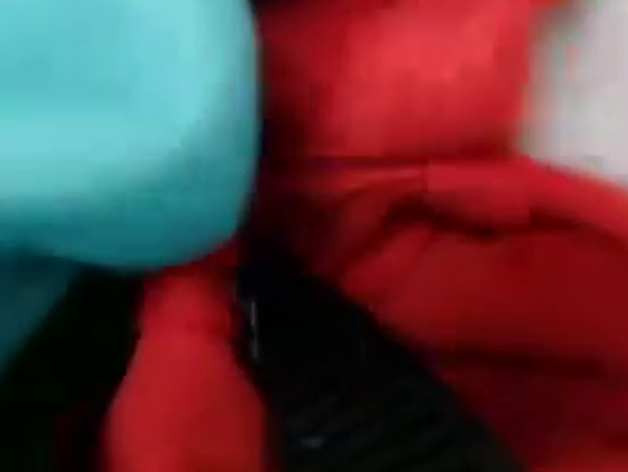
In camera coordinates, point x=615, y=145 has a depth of 4.9 inches.
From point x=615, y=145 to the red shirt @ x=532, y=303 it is 0.8 inches.
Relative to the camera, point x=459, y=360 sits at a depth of 4.8 inches.
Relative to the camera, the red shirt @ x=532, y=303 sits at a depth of 4.7 inches.
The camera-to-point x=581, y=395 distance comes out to 4.7 inches.
